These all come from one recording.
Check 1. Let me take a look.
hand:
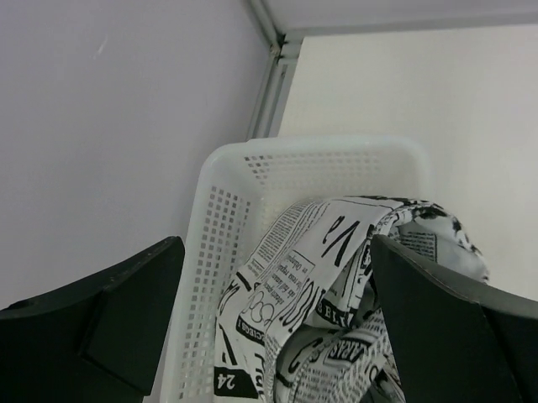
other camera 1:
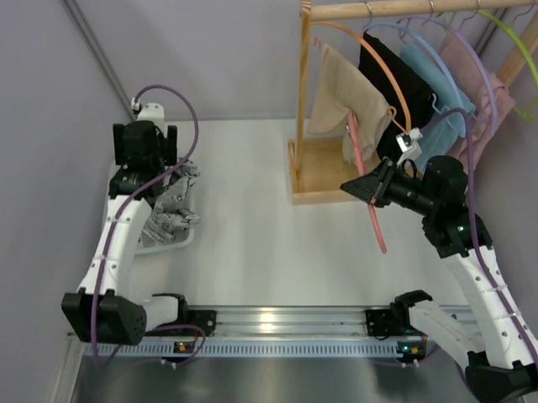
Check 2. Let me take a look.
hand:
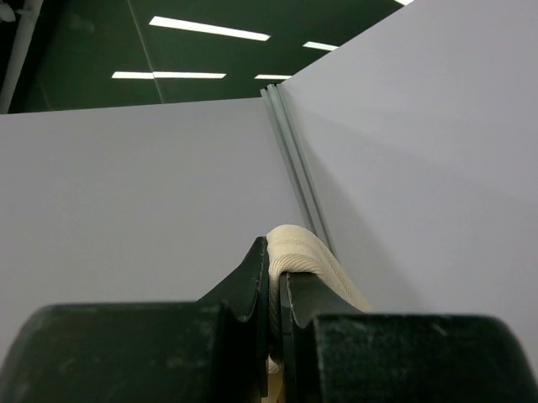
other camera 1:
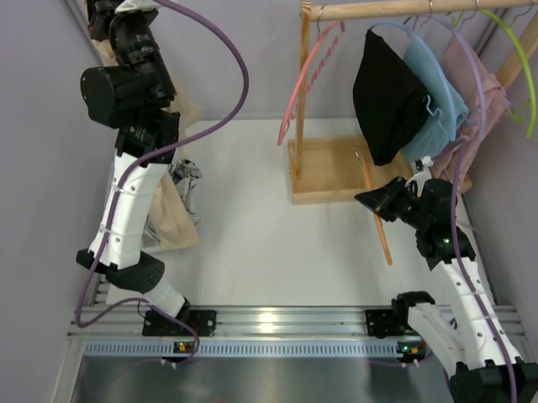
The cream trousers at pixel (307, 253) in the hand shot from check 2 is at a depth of 11.2 cm.
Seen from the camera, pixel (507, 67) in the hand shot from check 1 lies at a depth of 41.9 cm.
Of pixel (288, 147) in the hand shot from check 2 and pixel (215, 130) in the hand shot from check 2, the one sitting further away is pixel (288, 147) in the hand shot from check 2.
